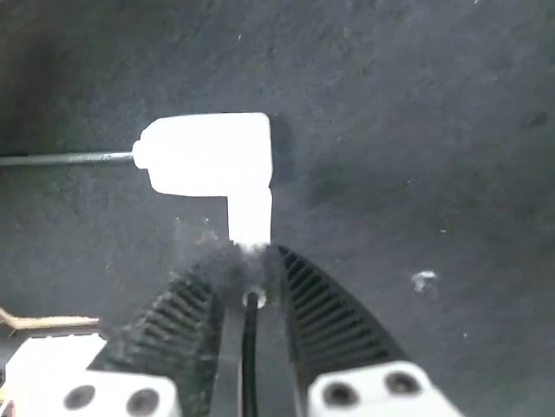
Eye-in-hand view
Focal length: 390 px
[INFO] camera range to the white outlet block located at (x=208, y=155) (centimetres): 14
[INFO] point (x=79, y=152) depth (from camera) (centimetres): 18
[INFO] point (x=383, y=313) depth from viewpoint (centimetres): 21
